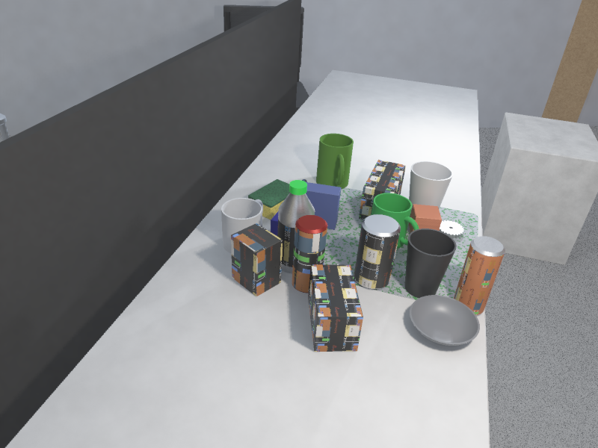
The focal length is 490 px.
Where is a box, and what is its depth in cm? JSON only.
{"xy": [256, 259], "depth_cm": 79.8}
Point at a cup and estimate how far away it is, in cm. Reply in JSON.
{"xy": [427, 187], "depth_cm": 102.3}
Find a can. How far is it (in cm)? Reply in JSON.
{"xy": [308, 249], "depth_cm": 80.2}
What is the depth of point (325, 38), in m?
3.049
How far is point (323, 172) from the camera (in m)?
1.157
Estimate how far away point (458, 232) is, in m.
1.029
